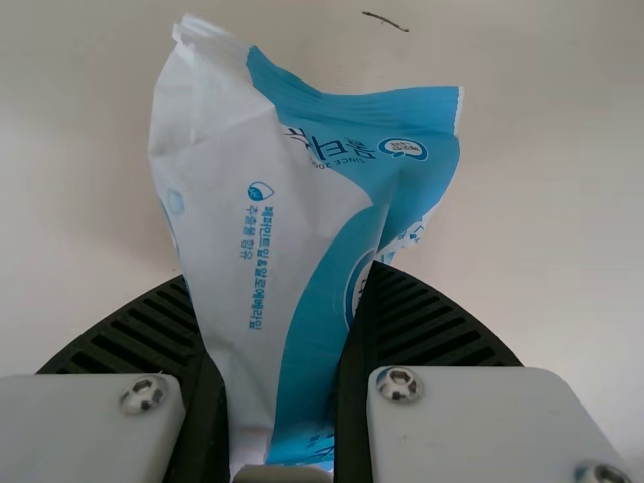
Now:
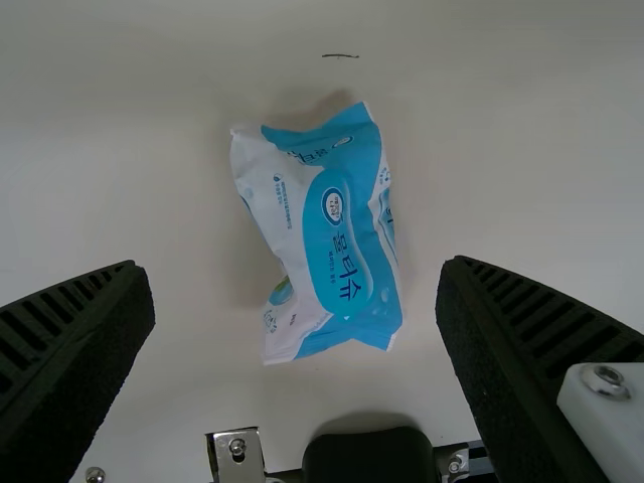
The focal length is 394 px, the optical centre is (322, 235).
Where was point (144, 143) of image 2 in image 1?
[75, 39]
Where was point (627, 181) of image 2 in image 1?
[631, 274]
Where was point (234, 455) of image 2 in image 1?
out of view
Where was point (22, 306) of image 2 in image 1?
on the gripper
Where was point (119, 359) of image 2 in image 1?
on the gripper
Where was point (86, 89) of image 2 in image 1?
out of view
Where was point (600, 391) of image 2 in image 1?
on the gripper
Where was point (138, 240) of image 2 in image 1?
[28, 178]
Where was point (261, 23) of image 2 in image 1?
out of view
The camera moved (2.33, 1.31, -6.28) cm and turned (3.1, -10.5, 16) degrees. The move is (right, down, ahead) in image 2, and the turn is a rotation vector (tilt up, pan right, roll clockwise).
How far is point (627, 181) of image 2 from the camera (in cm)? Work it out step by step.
In image 1: (631, 274)
Lens distortion: small
With the camera's turn undone = (631, 274) rotated by (-3.1, 10.5, -16) degrees = (770, 190)
Shift in x = 770 − 627 = 143 px
Pixels from centre = 770 − 322 = 448 px
Depth = (focal length × move right − pixels from centre × move ahead) ÷ shift = (394 × 2.33 − 448 × (-6.28)) ÷ 143 = (918.02 − (-2813.44)) ÷ 143 = 3731.46 ÷ 143 = 26.1 cm
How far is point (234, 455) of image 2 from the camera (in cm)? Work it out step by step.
In image 1: out of view, so can't triangulate
Depth ≈ 28.1 cm
